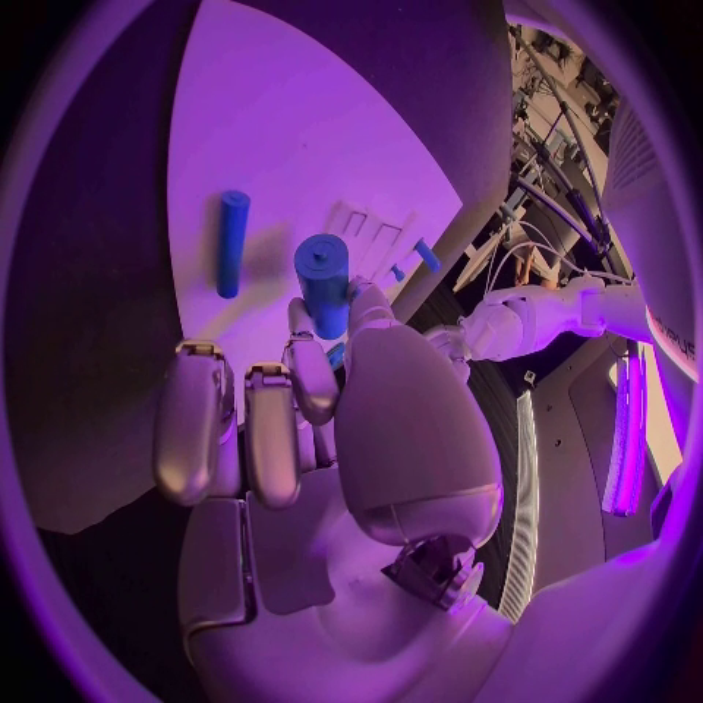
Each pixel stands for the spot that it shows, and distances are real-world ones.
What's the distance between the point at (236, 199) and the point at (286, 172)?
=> I'd say 1.2 inches.
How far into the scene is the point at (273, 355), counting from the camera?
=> I'd say 8.6 inches.
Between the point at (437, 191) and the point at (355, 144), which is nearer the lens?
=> That's the point at (355, 144).
